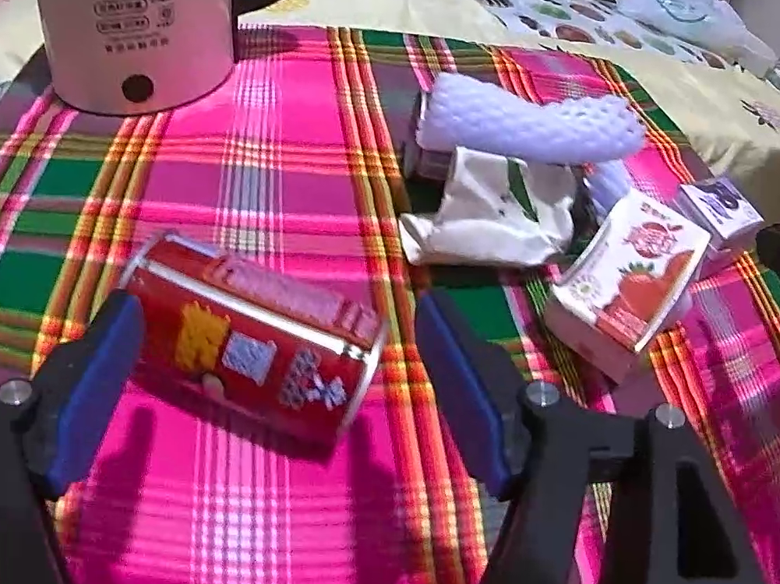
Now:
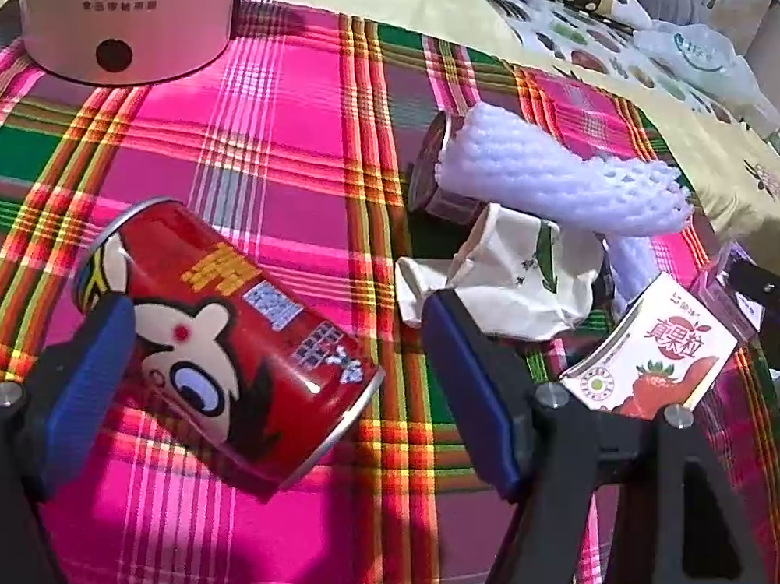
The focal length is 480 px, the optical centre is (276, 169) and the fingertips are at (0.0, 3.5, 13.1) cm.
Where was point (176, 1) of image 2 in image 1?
[184, 35]
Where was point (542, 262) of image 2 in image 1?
[518, 194]
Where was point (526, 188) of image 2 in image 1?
[489, 133]
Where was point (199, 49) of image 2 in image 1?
[210, 73]
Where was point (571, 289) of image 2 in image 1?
[551, 216]
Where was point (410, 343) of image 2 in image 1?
[419, 280]
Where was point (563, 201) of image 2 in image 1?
[524, 139]
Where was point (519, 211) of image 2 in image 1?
[485, 152]
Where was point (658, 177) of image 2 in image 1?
[609, 107]
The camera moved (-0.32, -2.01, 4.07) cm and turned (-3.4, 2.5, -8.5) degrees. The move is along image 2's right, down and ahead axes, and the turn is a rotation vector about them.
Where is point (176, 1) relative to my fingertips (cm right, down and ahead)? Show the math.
In image 1: (184, 35)
Lens distortion: too large to triangulate
Depth ≈ 23.2 cm
Right of the camera ≈ -5.1 cm
Down from the camera ≈ -8.7 cm
Offset = (right, down, depth) - fingertips = (-5.1, -8.7, 23.2) - (0.0, 3.5, 13.1) = (-5.1, -12.2, 10.1) cm
Between the fingers? no
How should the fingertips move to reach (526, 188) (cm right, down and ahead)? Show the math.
In image 1: (489, 133)
Lens distortion: too large to triangulate
Depth ≈ 15.1 cm
Right of the camera ≈ 8.7 cm
Down from the camera ≈ 0.6 cm
Offset = (right, down, depth) - fingertips = (8.7, 0.6, 15.1) - (0.0, 3.5, 13.1) = (8.7, -2.9, 2.0) cm
Between the fingers? no
